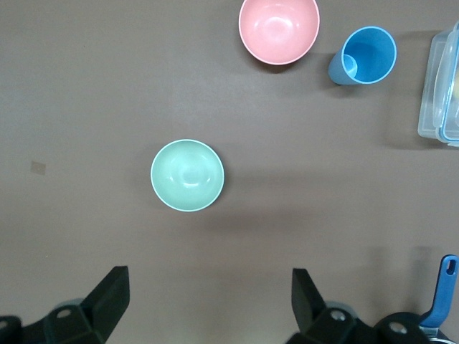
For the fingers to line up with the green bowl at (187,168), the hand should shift 7 centimeters left.
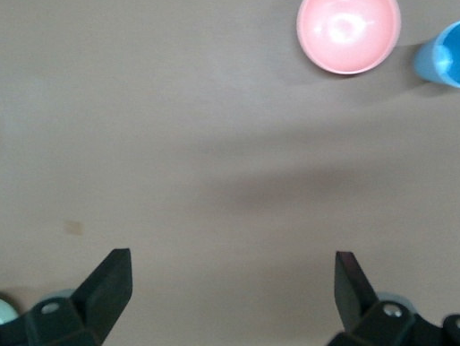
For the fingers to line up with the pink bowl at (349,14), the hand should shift 15 centimeters right.
